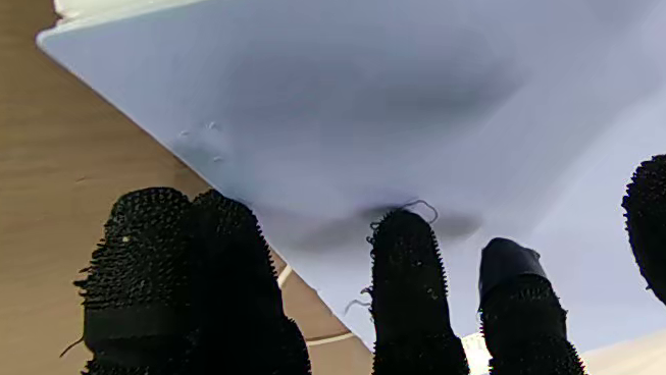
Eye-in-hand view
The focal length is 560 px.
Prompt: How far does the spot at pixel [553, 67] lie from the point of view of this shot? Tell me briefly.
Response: Roughly 4.8 inches from the viewpoint.

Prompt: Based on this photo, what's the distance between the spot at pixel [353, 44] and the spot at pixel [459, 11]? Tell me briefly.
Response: It comes to 0.9 inches.

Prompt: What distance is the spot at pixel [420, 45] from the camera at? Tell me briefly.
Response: Looks like 4.4 inches.

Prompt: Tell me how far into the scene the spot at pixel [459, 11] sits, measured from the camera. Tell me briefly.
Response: It's about 4.2 inches away.

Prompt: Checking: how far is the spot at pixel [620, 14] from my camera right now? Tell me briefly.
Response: Its depth is about 4.4 inches.

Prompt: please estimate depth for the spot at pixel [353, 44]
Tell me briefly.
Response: Around 4.2 inches.

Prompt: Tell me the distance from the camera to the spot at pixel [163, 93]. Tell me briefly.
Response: The camera is 4.5 inches from the spot at pixel [163, 93].

